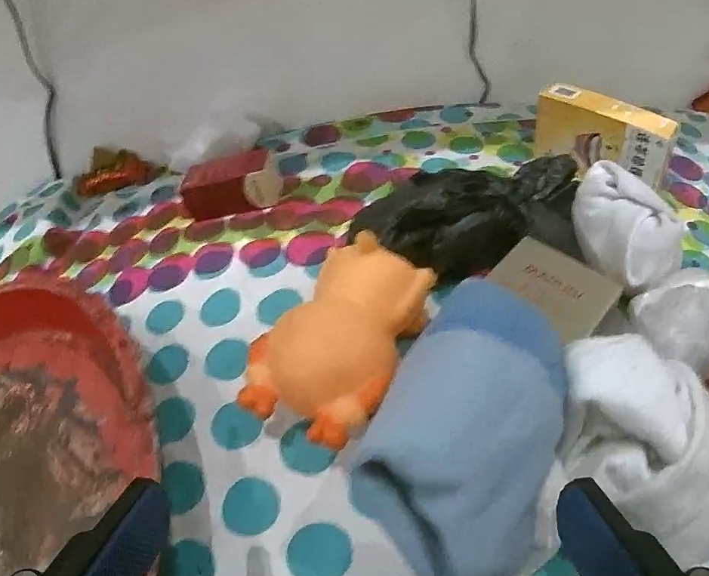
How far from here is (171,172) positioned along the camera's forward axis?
359mm

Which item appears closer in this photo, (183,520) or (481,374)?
(481,374)

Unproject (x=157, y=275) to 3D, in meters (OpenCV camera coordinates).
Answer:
(-0.121, -0.010, 0.269)

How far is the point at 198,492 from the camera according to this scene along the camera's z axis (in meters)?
0.169

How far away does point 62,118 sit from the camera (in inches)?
13.24

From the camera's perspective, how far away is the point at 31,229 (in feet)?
1.041

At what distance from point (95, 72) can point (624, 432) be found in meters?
0.415

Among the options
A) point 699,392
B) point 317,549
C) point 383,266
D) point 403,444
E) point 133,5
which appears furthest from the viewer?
point 133,5

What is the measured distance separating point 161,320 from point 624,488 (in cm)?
23.1

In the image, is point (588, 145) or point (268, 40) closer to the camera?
point (588, 145)

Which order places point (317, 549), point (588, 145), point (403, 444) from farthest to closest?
point (588, 145) → point (317, 549) → point (403, 444)

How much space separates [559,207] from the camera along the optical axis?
20.9cm

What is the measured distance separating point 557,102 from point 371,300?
179 millimetres

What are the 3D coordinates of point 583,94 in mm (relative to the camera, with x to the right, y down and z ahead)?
(138, -123, 244)

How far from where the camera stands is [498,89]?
0.339 m

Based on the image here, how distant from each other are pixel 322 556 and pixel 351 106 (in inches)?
12.50

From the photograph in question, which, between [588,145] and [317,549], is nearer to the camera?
[317,549]

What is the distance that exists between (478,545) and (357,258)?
11.7 cm

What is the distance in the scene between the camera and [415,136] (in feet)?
1.066

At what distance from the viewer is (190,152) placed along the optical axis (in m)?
0.323

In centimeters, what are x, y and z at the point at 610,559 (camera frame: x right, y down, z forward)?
(5.1, 5.2, 7.0)

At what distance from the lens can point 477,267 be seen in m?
0.208
